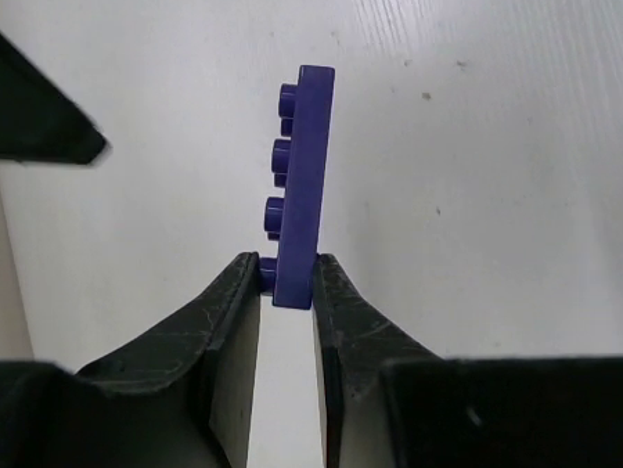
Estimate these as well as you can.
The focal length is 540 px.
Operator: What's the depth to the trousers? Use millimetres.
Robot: No trousers in view
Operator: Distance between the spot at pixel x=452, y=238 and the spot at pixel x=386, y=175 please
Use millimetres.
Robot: 58 mm
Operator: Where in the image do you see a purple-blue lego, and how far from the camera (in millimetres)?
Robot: x=305, y=164, 142 mm
